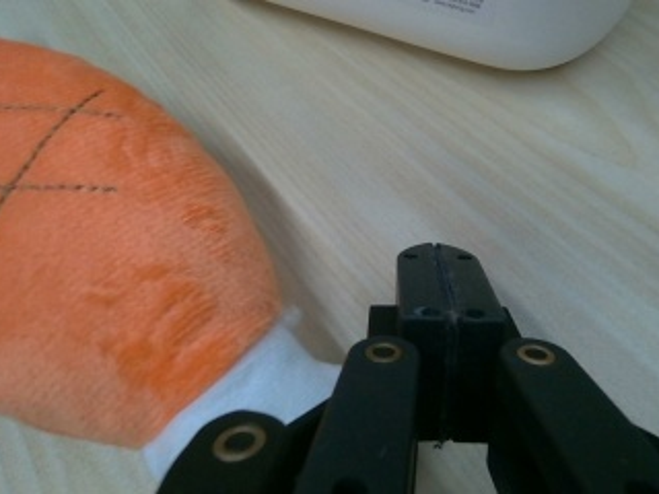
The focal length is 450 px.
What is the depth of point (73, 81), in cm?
10.0
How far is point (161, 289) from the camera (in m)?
0.089
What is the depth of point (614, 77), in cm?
15.1
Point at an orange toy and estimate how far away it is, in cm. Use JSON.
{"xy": [118, 301], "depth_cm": 8.6}
